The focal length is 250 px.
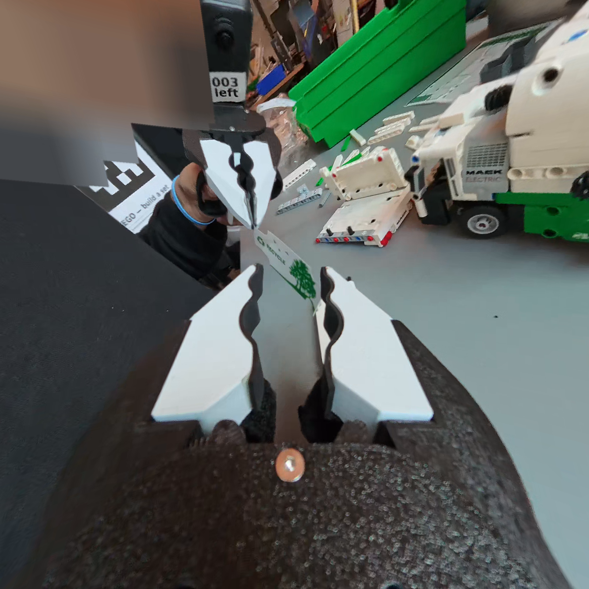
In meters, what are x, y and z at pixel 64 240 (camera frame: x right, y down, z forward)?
(-0.198, -0.047, 0.213)

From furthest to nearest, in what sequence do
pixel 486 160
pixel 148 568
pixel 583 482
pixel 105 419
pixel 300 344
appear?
pixel 300 344
pixel 486 160
pixel 583 482
pixel 105 419
pixel 148 568

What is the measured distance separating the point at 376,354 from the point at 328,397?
0.107 meters

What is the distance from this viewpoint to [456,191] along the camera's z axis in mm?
166

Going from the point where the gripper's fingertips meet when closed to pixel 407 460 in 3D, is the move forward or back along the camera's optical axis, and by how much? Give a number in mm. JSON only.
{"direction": "back", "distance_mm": 102}

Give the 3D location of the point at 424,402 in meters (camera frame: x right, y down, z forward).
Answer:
(0.034, 0.029, 0.065)

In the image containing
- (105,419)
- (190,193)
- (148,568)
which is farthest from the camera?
(190,193)

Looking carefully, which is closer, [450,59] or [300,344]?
[300,344]

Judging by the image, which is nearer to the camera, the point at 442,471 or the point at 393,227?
the point at 442,471

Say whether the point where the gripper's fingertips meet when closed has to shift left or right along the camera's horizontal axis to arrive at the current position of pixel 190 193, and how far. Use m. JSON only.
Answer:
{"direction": "left", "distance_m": 0.124}

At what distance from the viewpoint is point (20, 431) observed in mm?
143

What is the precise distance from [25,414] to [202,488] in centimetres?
17.8

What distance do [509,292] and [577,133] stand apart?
8.3cm

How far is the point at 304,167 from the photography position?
484 mm

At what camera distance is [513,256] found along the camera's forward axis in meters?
0.164

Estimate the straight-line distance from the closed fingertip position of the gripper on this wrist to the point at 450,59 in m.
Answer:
0.540

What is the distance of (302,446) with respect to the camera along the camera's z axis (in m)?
0.052

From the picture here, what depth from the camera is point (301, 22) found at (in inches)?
41.66

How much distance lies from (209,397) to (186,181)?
0.295 metres

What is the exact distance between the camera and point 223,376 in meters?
0.072

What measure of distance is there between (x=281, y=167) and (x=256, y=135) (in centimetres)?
34.1

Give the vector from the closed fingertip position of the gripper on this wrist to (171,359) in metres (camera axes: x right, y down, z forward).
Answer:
(-0.038, 0.036, -0.075)

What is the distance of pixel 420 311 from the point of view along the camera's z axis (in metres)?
0.177

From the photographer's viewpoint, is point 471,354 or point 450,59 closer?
point 471,354

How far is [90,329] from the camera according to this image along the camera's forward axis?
199mm

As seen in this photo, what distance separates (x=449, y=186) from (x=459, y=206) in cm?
3.1

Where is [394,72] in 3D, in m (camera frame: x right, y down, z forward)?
(0.169, -0.377, 0.419)
